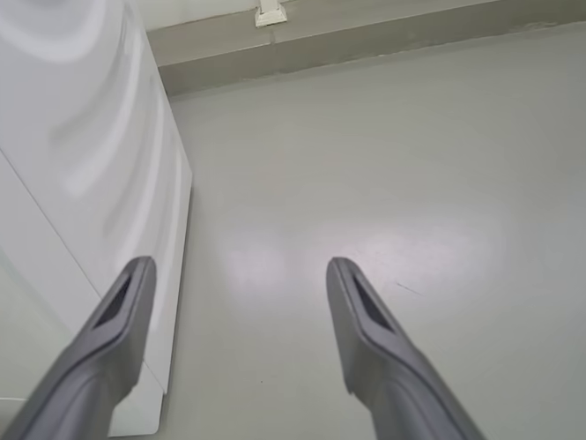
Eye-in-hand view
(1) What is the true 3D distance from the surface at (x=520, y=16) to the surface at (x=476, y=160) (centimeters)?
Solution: 44.4 centimeters
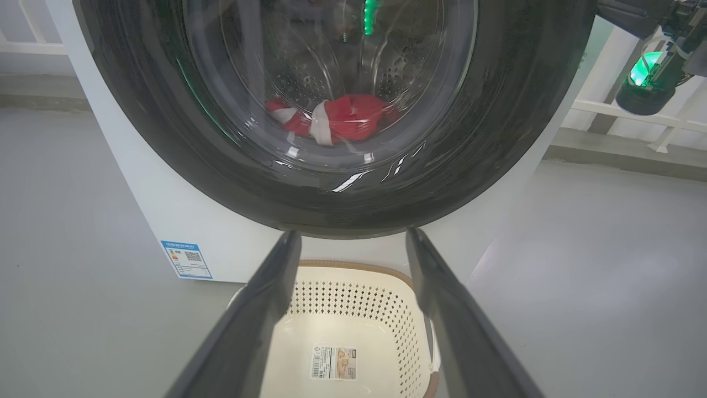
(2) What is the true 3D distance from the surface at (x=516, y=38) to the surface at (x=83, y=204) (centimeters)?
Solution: 109.0 centimeters
